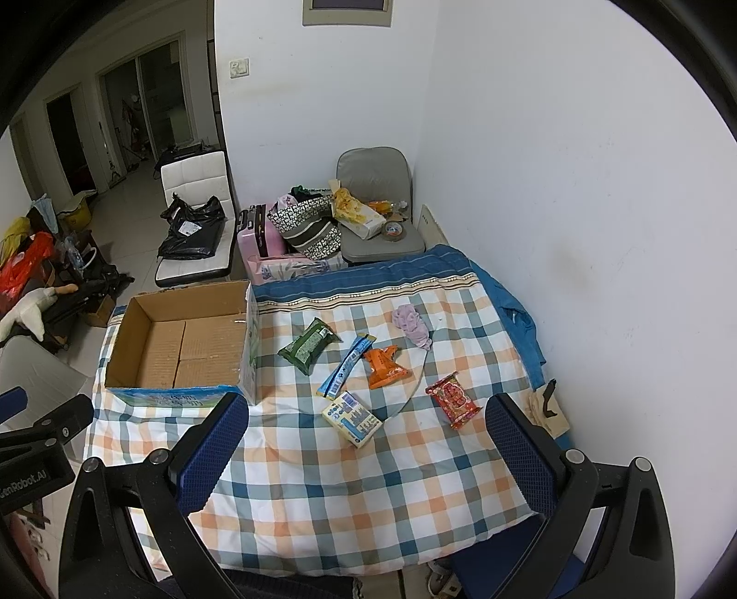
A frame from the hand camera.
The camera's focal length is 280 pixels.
Operator: For the log: distance between the pink soft cloth at (x=412, y=325) and the green packet at (x=307, y=344)? In meters, please.
Robot: 0.232
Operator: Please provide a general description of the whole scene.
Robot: The photo shows an indoor room with white walls, in which a surface covered by a checked cloth holds several packaged items and other small objects. Two black robotic grippers extend into view from the lower left and lower right. Chairs, bags and assorted belongings are visible in the background.
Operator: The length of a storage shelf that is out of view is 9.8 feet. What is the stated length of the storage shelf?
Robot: The stated length of the storage shelf is 9.8 feet.
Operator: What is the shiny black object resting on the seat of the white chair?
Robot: A black plastic bag
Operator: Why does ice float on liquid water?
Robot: Ice floats because it is less dense than liquid water.
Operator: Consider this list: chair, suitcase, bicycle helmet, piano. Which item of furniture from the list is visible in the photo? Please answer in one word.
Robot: Chair
